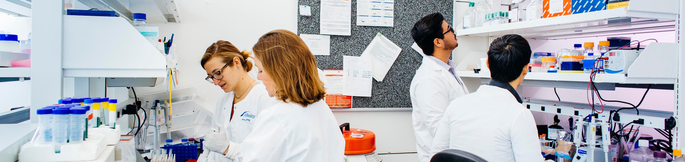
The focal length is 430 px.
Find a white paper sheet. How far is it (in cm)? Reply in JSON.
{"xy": [381, 55], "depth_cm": 310.9}
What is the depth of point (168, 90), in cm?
270.9
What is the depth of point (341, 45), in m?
3.036
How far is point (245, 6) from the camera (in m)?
2.914
